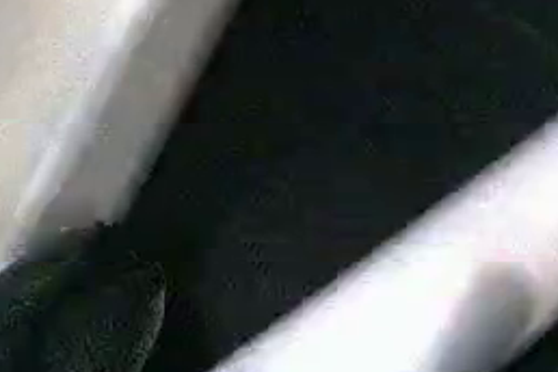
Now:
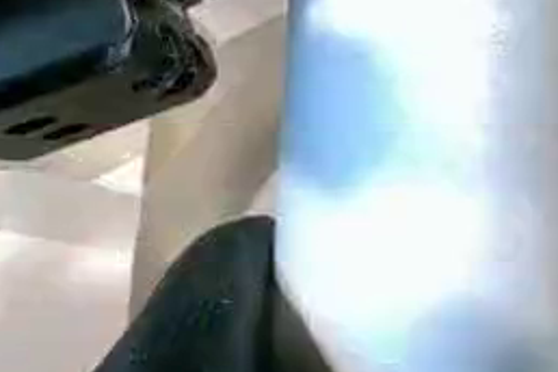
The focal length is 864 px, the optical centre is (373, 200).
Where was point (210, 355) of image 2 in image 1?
on the gripper
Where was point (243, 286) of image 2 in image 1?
on the gripper
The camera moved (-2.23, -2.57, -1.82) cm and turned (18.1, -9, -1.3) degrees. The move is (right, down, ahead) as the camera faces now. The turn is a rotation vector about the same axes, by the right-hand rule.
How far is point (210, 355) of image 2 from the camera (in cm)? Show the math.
Match in image 1: it moves with the camera, so can't triangulate
Depth: about 8.0 cm
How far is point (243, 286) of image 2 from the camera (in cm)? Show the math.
Match in image 1: it moves with the camera, so can't triangulate
Depth: about 9.1 cm
